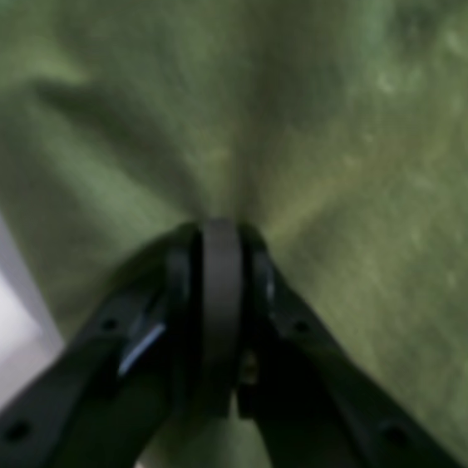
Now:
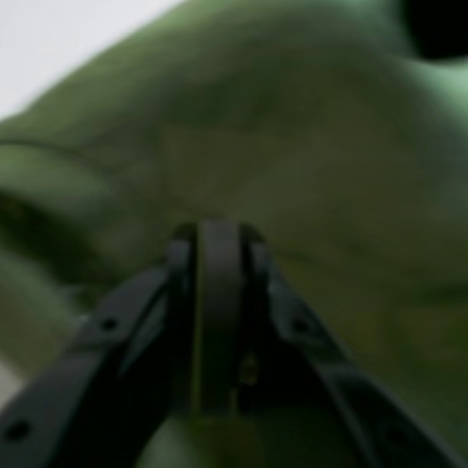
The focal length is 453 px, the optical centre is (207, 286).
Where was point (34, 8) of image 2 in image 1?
out of view
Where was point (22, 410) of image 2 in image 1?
on the gripper
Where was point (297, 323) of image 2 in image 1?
on the gripper
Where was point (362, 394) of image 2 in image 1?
on the gripper
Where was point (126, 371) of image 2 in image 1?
on the gripper
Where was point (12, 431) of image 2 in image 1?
on the gripper
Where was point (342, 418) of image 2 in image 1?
on the gripper
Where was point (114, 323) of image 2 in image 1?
on the gripper
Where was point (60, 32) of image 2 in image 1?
out of view
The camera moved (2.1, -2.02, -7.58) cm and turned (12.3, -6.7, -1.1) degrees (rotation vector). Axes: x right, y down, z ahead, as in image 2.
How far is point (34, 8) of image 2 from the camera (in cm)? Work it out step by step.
In image 1: out of view, so can't triangulate
Depth ≈ 22.9 cm
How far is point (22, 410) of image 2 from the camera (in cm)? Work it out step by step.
In image 1: it moves with the camera, so can't triangulate
Depth ≈ 6.5 cm
